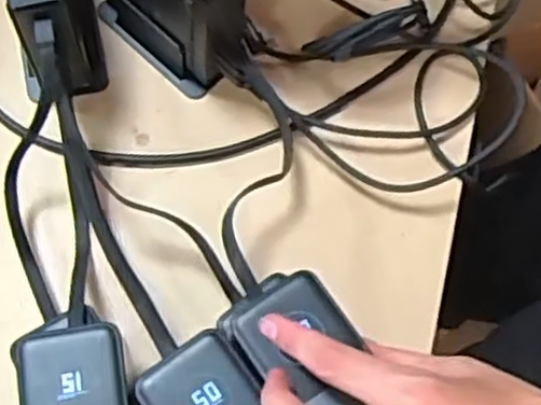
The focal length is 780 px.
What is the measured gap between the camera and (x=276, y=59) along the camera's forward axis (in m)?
0.568

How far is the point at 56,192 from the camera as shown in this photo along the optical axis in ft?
1.728

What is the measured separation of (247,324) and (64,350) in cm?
9.4

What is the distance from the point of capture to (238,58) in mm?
518

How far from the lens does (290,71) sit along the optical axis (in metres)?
0.567

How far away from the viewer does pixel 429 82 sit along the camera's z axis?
0.573 metres

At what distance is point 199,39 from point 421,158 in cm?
17.5

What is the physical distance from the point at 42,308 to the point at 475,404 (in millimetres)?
272

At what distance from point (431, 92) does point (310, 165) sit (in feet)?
0.353

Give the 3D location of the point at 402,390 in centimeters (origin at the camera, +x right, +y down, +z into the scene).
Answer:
(5.6, 8.0, 34.5)

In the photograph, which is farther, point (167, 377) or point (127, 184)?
point (127, 184)

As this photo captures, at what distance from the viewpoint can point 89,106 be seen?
21.35 inches

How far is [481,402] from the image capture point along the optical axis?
1.146ft

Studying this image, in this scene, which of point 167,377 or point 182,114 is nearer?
point 167,377

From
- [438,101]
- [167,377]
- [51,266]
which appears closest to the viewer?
[167,377]

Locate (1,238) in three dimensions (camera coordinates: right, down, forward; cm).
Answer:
(-17.7, 2.4, 50.4)

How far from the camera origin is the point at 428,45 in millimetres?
562

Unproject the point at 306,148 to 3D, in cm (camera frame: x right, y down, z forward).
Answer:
(2.5, -3.8, 54.3)

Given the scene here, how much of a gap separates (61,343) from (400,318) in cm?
22.6

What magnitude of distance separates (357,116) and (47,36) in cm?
22.7

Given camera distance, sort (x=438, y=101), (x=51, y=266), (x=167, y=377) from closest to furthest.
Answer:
(x=167, y=377)
(x=51, y=266)
(x=438, y=101)

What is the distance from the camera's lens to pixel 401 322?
0.516 metres
